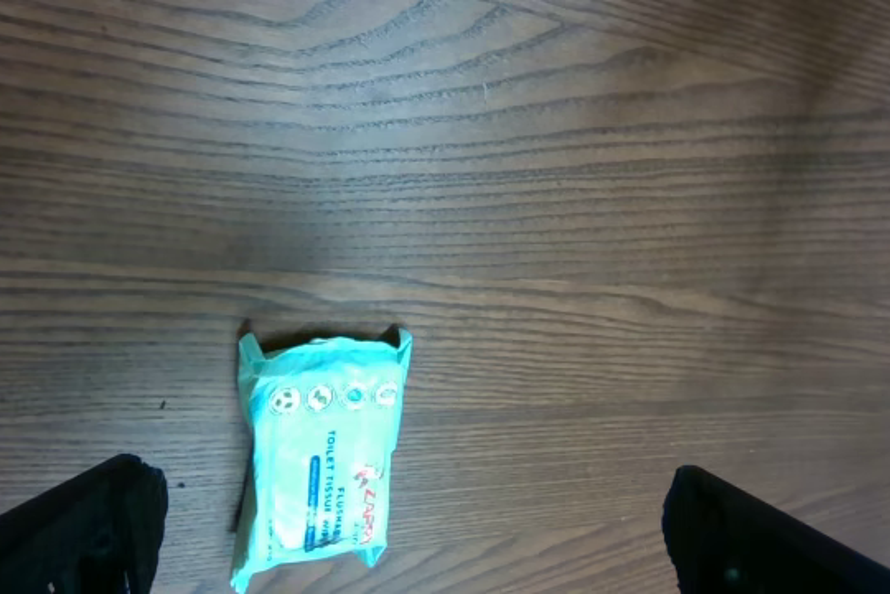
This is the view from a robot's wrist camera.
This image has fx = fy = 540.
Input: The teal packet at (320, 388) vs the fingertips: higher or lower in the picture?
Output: higher
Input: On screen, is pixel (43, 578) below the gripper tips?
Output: yes
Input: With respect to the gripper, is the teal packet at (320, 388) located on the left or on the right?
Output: left
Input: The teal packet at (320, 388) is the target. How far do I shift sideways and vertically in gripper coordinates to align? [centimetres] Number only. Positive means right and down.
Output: [-3.8, 6.5]
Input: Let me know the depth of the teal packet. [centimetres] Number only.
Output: 23.1
